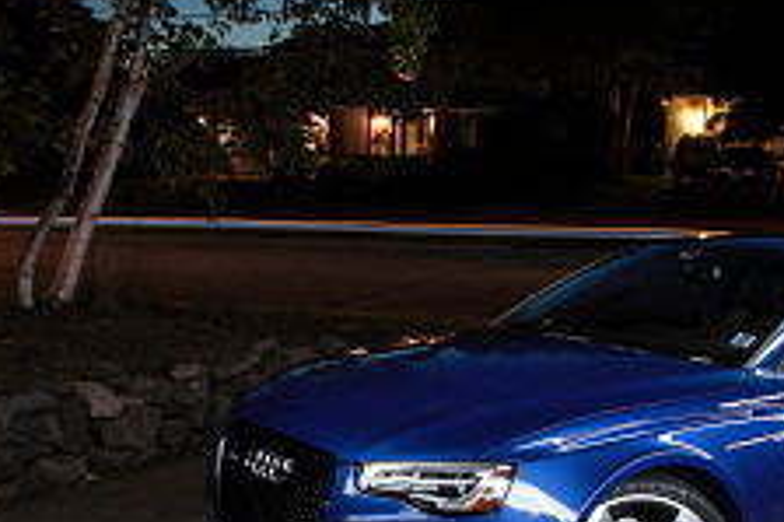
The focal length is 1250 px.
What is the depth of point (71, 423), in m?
6.938
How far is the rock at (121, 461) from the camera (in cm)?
718.6
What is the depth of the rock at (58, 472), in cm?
682.2
